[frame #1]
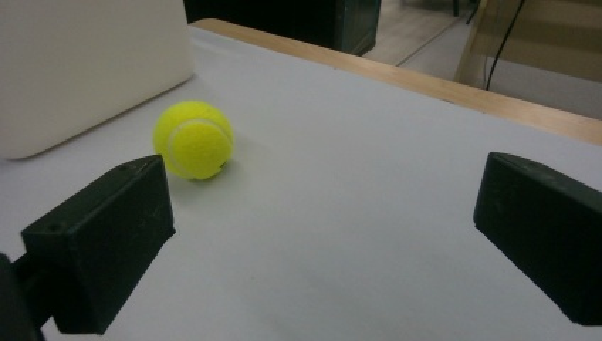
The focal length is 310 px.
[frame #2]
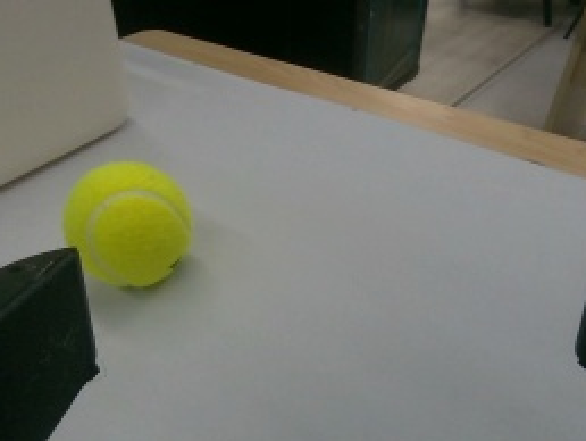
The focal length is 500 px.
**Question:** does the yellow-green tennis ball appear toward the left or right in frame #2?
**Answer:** left

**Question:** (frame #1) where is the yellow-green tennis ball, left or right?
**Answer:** left

